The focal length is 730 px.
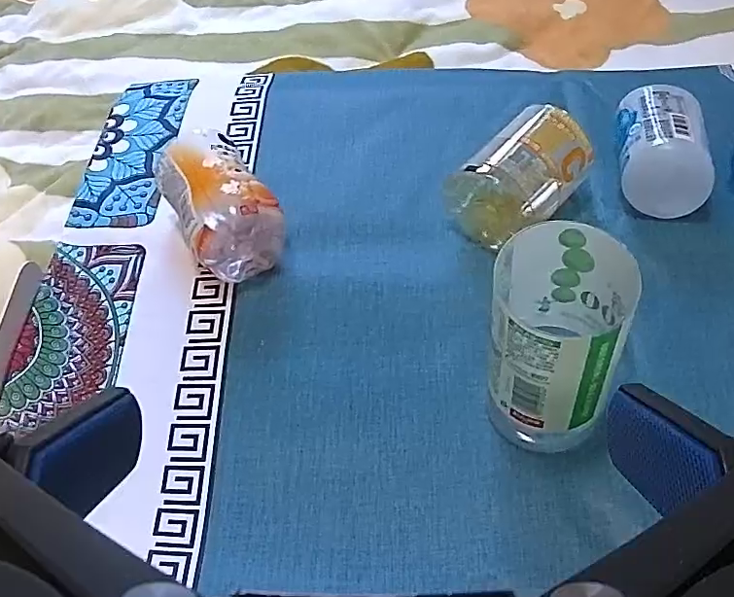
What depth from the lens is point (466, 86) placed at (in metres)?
0.561

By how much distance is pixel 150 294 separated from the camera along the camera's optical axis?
17.56 inches

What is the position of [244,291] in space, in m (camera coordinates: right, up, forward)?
(-0.075, 0.004, 0.442)

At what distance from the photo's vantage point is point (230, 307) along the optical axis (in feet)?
1.434

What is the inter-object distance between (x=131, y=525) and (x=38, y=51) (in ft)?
2.901

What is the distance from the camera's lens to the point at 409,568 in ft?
1.094

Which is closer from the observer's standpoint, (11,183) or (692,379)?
(692,379)

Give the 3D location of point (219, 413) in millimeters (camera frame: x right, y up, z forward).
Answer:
(-82, -65, 395)

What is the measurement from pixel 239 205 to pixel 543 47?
64.6 cm

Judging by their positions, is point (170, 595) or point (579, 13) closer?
point (170, 595)

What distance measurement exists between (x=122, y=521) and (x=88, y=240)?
209 mm

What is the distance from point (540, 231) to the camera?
1.015 ft

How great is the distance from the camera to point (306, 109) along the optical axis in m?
0.552

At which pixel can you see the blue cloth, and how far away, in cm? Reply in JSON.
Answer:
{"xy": [389, 332], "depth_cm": 41.9}

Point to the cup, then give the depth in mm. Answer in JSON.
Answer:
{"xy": [561, 336], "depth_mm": 285}

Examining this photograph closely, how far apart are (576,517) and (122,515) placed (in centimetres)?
23.1

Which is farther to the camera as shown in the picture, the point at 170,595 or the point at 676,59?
the point at 676,59

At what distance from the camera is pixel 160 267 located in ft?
1.505

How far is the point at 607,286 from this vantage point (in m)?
0.290
